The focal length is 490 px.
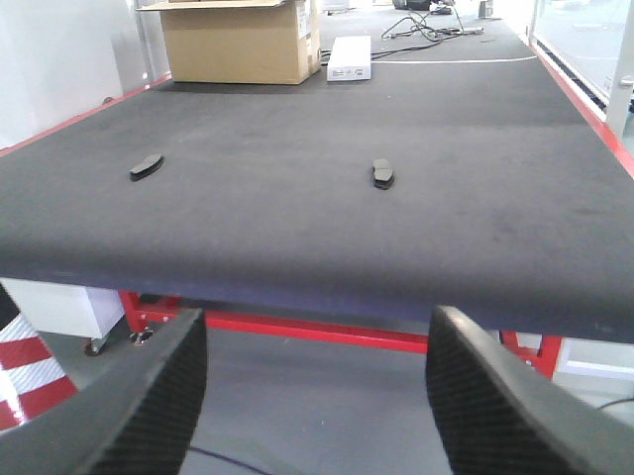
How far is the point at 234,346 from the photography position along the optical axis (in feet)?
5.502

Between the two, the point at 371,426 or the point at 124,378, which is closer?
the point at 124,378

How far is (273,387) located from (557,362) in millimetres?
822

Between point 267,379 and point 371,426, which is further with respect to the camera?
point 267,379

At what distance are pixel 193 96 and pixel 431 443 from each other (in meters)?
1.201

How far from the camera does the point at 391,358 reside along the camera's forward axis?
1.584 m

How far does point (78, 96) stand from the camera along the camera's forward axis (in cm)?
139.6

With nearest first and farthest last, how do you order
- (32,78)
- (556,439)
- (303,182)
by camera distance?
(556,439) < (303,182) < (32,78)

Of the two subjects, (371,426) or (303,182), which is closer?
(303,182)

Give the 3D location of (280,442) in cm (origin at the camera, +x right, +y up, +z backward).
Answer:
(-9.7, -60.0, -133.2)

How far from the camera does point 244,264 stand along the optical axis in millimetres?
686

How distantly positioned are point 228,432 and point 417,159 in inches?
36.88

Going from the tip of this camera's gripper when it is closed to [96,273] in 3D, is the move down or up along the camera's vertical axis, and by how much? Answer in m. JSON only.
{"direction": "down", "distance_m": 0.047}

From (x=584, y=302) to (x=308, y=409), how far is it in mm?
1007

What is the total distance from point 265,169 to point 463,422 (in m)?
0.864

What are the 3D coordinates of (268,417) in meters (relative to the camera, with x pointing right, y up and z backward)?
(-0.137, -0.562, -1.412)

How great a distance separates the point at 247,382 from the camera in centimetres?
153.0

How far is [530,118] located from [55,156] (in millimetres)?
1056

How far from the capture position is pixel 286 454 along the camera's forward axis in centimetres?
130.1

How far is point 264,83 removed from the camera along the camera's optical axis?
5.201 feet

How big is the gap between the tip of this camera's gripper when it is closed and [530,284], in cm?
56.0

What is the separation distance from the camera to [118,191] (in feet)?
2.918

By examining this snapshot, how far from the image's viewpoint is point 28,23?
1.215 metres

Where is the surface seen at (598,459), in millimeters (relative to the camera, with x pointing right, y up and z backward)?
(35, -29, -60)

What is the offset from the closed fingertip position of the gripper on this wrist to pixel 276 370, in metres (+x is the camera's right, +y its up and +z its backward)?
(-0.127, -0.448, -1.450)

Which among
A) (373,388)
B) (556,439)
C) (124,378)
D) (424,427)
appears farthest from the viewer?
(373,388)

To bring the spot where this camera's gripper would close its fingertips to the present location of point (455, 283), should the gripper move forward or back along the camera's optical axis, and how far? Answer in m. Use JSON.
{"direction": "forward", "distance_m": 0.504}
